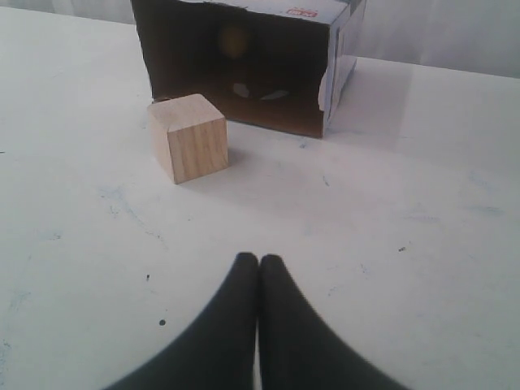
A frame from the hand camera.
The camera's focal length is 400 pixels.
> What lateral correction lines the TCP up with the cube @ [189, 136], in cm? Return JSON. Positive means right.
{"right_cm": -6.1}
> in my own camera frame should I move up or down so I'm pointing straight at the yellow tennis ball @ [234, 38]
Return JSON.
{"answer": "up"}
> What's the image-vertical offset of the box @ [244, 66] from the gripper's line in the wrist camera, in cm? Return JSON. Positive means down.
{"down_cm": -3.2}
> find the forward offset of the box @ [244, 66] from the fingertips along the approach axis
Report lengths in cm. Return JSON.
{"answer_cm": 37.3}
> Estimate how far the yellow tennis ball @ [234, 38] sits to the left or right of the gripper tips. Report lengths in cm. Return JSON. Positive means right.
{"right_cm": -2.2}
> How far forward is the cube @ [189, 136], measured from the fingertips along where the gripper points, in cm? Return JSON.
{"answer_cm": 26.5}
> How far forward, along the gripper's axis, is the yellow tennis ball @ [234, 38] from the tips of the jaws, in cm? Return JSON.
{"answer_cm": 36.7}
